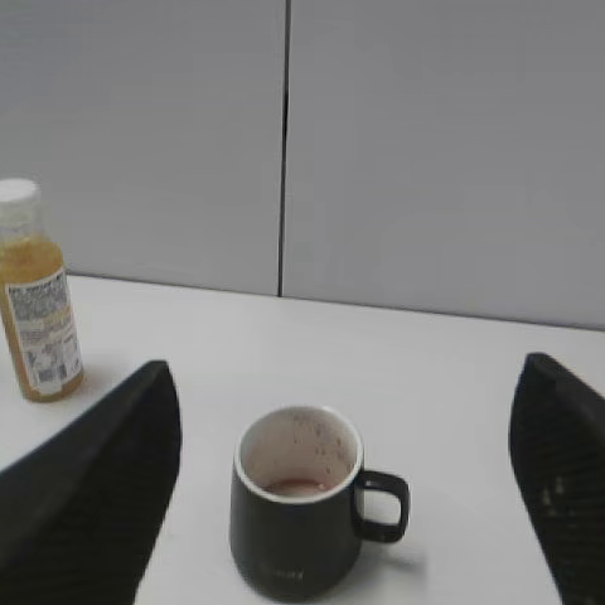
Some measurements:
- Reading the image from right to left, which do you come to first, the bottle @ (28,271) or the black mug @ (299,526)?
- The black mug.
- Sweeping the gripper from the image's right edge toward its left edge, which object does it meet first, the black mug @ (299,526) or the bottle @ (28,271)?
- The black mug.
